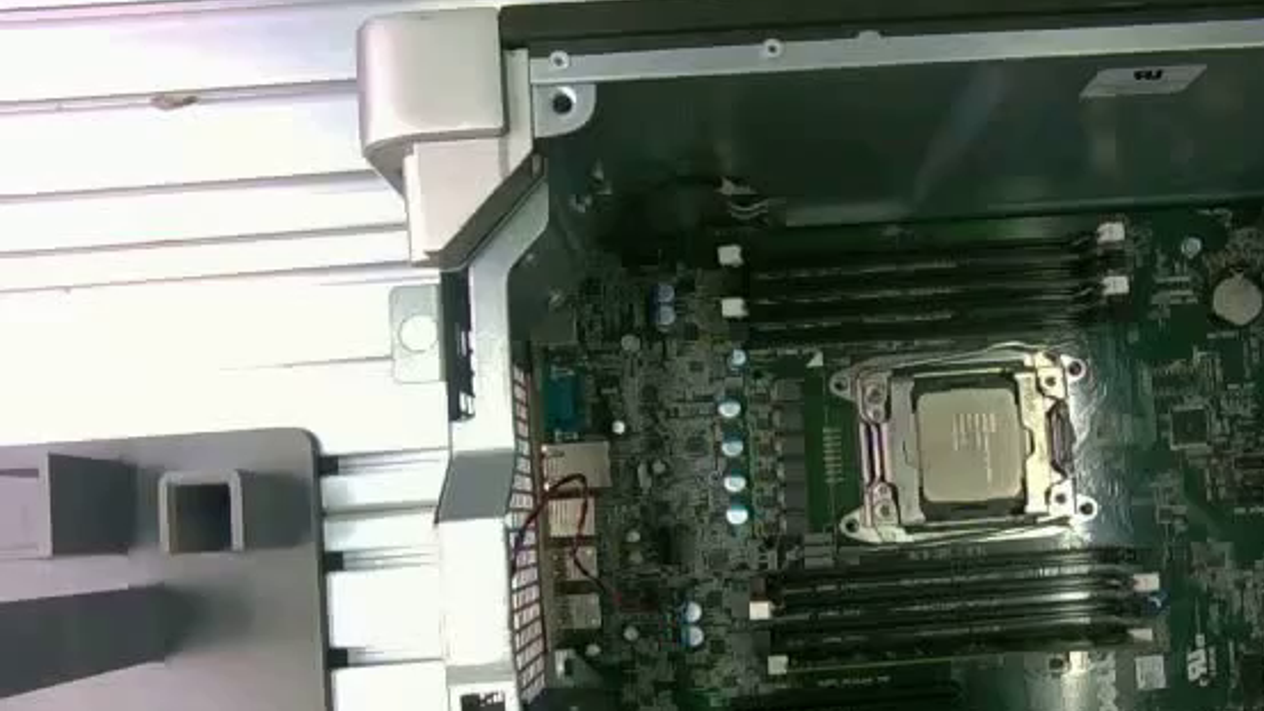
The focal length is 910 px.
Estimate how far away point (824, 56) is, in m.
0.21
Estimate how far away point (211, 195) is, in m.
0.38
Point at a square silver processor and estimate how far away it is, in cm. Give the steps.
Position in the image: (972, 440)
Edge pixels: (966, 390), (977, 504)
Apparent span = √((977 - 966)² + (504 - 390)²) = 115 px
Actual span ≈ 4.5 cm
Distance = focal length · actual span / apparent span = 910 · 4.5 / 115 = 35.6 cm
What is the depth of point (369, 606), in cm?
37.1
